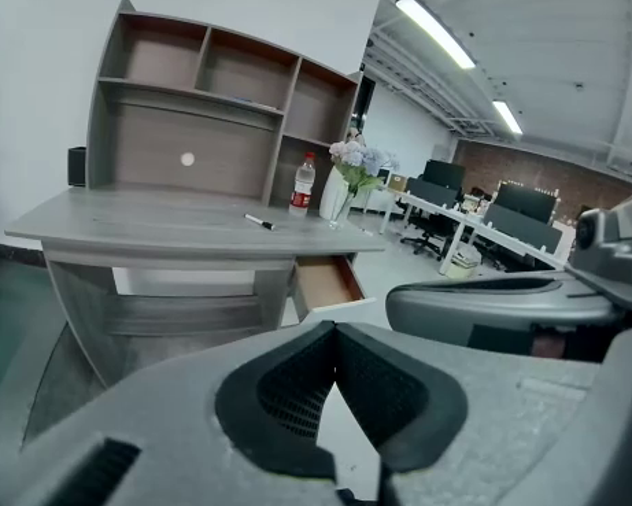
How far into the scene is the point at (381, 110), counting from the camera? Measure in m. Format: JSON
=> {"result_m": 3.39}
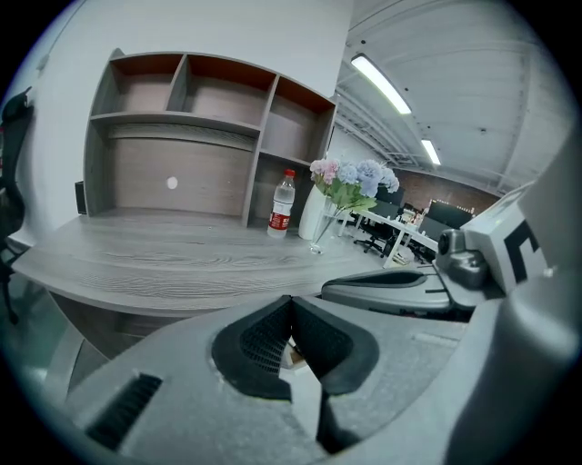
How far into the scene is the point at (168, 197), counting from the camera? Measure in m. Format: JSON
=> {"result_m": 0.43}
